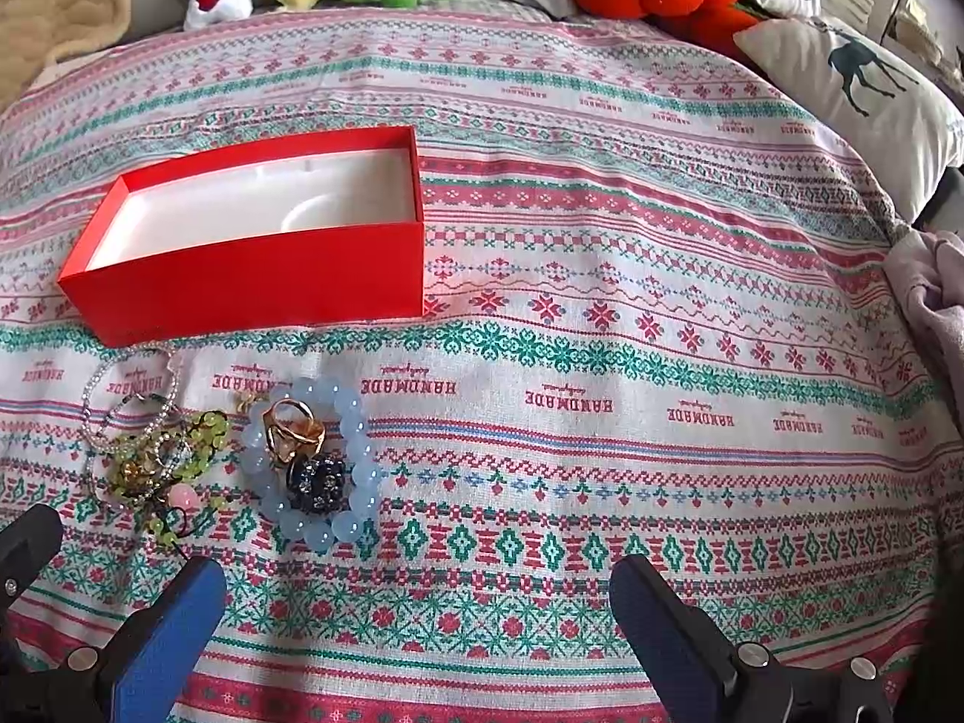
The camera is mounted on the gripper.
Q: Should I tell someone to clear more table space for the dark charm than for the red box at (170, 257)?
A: No.
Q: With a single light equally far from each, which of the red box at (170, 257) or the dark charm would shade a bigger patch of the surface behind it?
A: The red box.
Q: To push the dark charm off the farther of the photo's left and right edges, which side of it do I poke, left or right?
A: Left.
